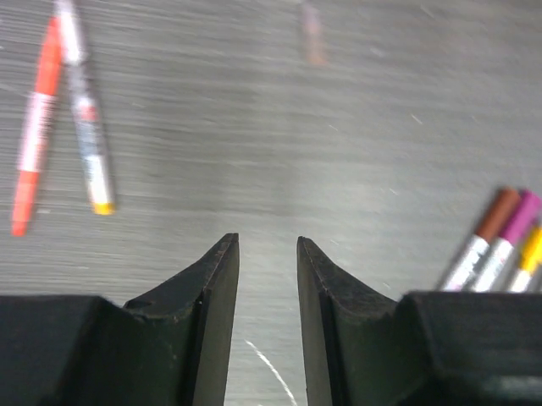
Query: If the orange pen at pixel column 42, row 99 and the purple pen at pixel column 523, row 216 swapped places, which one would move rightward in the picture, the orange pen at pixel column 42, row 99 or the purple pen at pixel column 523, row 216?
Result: The orange pen.
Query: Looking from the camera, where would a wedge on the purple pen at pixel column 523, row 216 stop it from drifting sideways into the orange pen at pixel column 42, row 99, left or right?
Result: Left.
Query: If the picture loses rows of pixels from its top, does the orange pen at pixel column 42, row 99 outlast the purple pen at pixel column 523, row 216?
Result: No.
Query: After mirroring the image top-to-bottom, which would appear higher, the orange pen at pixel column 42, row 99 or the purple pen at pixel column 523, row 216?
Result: The purple pen.
